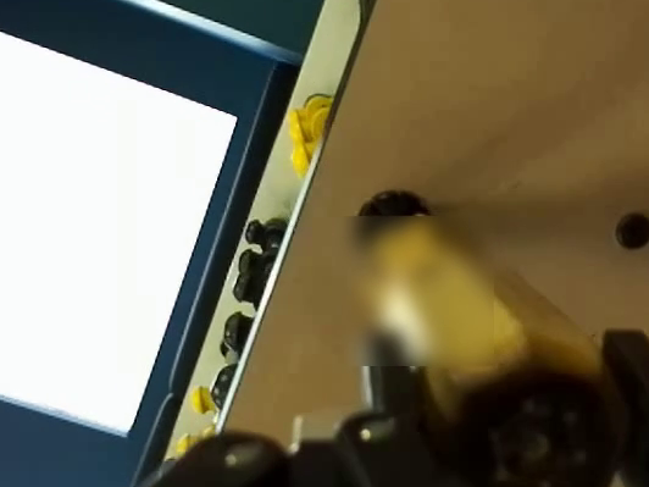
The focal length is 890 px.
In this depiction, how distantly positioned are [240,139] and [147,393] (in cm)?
91.8

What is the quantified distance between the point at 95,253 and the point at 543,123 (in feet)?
8.90

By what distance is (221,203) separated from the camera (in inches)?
113.90

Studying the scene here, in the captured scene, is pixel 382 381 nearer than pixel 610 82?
Yes

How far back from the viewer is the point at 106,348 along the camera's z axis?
9.764 ft

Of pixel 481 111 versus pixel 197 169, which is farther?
pixel 197 169

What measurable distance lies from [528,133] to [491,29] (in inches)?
1.50

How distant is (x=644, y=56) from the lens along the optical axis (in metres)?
0.31

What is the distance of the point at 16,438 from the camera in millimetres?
3008

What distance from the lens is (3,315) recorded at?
2.92 metres

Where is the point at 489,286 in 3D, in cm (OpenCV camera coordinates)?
(3.2, 0.8, 17.2)

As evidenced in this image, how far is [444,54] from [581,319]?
0.11 metres

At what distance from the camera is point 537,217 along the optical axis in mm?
321

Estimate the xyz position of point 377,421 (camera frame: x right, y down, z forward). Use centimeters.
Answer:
(0.8, 2.5, 12.6)

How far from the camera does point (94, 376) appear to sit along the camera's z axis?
9.819 feet

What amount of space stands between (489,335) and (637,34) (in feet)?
0.66

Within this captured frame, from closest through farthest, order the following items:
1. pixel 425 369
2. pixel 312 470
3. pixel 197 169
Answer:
pixel 312 470
pixel 425 369
pixel 197 169

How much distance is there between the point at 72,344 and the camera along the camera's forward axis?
9.721 feet

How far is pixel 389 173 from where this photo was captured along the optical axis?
31.6 centimetres

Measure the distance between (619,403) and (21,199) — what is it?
2.88m

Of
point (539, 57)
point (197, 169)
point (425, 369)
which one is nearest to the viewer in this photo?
point (425, 369)

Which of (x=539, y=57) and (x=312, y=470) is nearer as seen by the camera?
(x=312, y=470)

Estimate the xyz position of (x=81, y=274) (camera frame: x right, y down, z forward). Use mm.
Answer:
(-788, 101, 2914)
